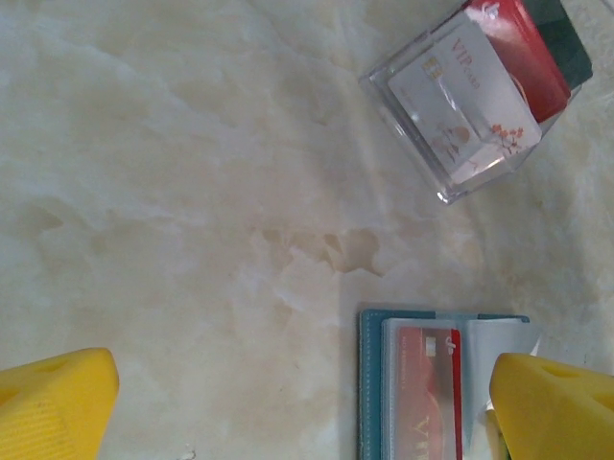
> Which side of the image centre has room free of the red card @ (504, 19), right or left?
A) right B) left
B
> If this photo were flipped left-to-right, on which side would the white VIP card @ (457, 91) appear, right or left?
A) left B) right
A
> If y grows downward from the top of the photo, does the white VIP card @ (457, 91) have a smaller y than the red card @ (504, 19)?
A) yes B) no
B
